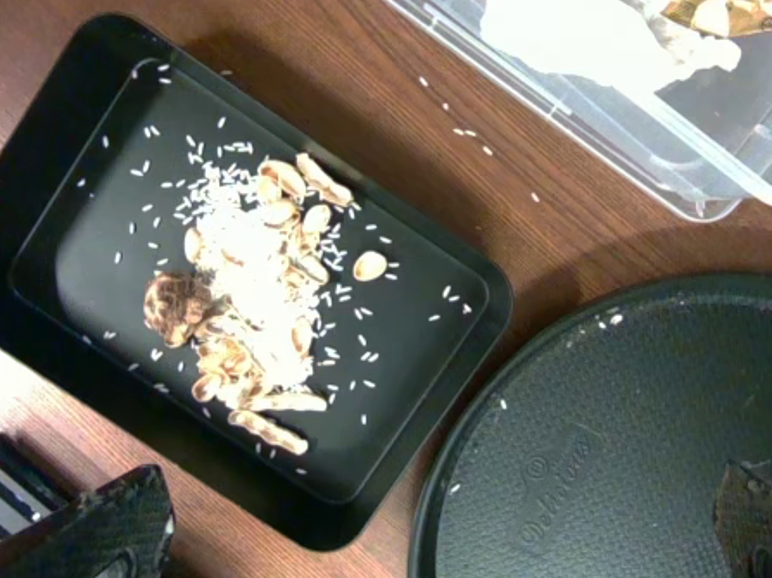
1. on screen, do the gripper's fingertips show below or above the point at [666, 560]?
above
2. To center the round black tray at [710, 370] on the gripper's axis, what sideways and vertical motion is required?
right by 6.2 in, then down by 4.6 in
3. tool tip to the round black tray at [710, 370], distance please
11.3 in
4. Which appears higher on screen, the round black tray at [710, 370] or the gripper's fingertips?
the round black tray at [710, 370]
